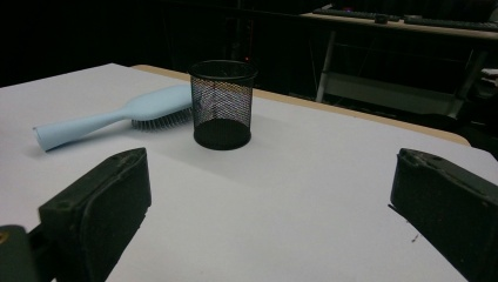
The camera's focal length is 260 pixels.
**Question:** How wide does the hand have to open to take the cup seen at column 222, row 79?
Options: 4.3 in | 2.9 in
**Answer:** 2.9 in

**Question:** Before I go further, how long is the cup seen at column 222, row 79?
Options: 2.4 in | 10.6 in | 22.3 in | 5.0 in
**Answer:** 5.0 in

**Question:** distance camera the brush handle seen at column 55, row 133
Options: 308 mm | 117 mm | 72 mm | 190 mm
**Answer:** 308 mm

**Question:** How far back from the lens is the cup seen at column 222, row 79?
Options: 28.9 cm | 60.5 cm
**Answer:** 28.9 cm

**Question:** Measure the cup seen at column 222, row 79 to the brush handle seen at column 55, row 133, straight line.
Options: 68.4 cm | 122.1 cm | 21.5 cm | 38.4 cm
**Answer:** 21.5 cm

